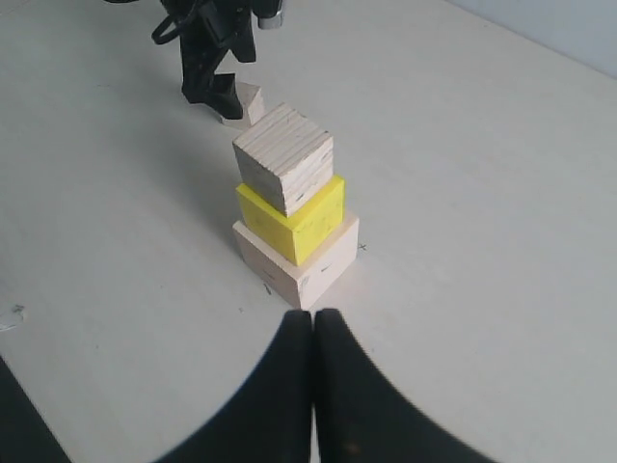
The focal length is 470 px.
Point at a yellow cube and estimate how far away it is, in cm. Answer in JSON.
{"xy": [294, 235], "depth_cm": 35.3}
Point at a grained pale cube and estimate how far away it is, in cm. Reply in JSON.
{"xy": [283, 154], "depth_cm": 31.9}
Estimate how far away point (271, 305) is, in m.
0.467
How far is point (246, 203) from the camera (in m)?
0.373
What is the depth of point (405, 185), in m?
0.533
